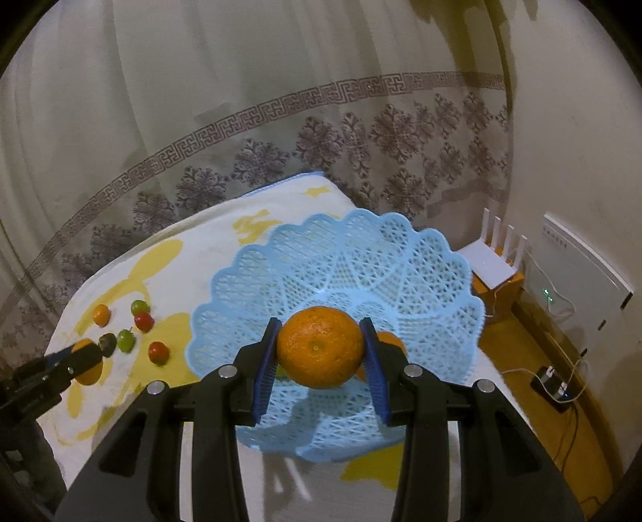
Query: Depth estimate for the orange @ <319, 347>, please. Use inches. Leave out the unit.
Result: 3.7
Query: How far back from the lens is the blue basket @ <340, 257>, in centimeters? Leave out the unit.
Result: 25.0
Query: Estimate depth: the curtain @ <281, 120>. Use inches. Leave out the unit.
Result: 19.4
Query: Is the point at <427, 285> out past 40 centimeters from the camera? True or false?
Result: False.
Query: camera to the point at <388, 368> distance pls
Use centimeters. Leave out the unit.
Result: 8.2
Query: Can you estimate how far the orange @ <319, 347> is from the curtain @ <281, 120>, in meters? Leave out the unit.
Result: 0.543
